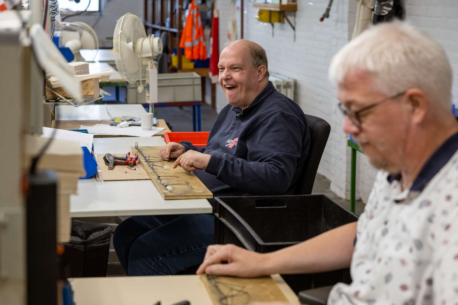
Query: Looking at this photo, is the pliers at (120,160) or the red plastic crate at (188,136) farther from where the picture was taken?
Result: The red plastic crate.
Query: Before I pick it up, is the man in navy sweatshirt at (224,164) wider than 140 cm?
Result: No.
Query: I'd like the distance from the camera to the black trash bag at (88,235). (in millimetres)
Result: Roughly 4127 mm.
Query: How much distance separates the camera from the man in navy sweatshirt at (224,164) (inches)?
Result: Roughly 139.4 in.
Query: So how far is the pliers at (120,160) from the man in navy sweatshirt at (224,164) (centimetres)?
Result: Roughly 63.3 cm.
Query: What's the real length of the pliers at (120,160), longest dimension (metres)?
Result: Roughly 0.172 m.
